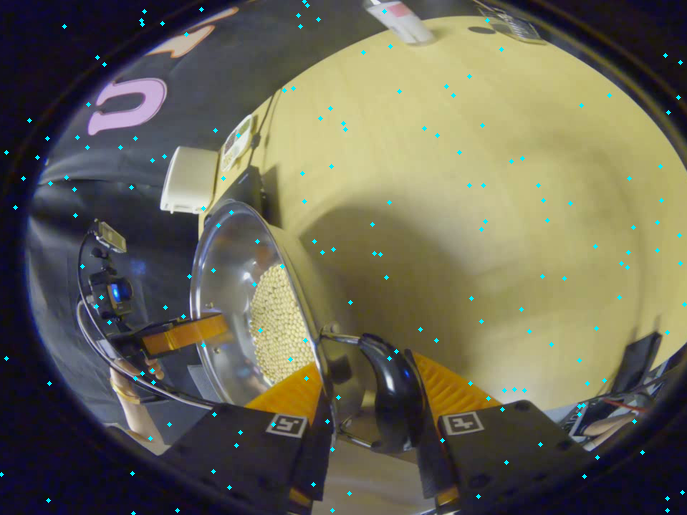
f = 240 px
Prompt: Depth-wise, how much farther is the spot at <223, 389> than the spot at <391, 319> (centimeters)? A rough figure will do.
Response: 5 centimetres.

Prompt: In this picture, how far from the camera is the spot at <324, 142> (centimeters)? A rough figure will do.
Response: 21 centimetres.

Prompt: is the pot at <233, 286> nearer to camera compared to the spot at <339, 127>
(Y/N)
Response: N.

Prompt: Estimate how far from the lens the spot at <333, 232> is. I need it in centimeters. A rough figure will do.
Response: 20 centimetres.

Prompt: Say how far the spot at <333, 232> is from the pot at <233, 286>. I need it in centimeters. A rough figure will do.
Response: 15 centimetres.

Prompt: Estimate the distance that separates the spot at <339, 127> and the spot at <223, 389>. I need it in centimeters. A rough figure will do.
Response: 37 centimetres.

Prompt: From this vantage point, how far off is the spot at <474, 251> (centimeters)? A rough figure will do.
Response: 13 centimetres.

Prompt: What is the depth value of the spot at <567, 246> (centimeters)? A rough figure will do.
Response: 9 centimetres.

